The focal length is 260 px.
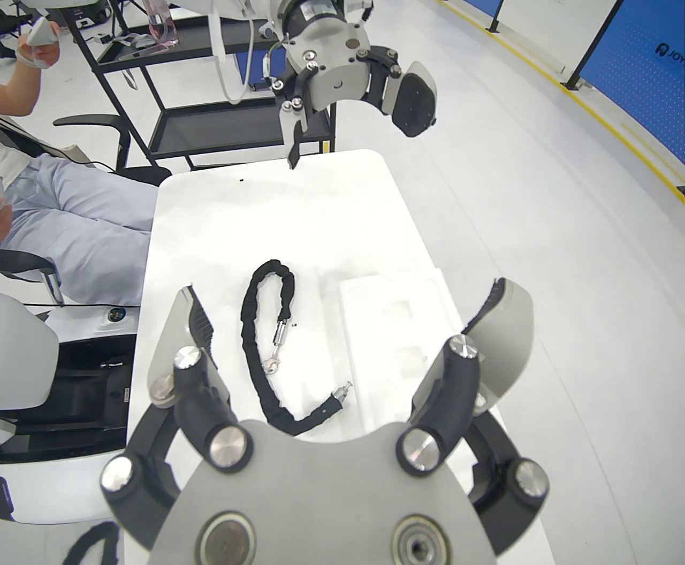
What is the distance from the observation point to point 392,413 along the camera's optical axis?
1.263ft

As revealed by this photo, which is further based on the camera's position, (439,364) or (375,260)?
(375,260)

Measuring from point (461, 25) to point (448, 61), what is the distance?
3.767 ft

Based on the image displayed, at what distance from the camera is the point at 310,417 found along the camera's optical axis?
39.4cm

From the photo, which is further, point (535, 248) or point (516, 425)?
point (535, 248)

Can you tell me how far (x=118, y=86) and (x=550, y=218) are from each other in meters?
3.379

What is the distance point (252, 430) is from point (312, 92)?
0.845 feet

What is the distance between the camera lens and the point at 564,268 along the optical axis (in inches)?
48.76

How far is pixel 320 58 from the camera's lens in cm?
21.4

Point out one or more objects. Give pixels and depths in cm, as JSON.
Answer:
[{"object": "small key", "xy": [273, 366], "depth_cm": 44.1}]

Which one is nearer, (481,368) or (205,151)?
(481,368)

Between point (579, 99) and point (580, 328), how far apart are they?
89.54 inches

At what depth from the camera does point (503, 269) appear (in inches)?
48.37

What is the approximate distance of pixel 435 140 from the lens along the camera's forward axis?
1687mm

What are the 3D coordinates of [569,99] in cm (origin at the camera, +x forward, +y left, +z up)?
(207.5, -209.7, 152.8)

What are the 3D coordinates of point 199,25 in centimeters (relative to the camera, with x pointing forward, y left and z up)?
(91.4, 51.5, 93.8)

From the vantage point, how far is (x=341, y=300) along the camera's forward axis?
466mm

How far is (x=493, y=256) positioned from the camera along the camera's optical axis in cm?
126.3
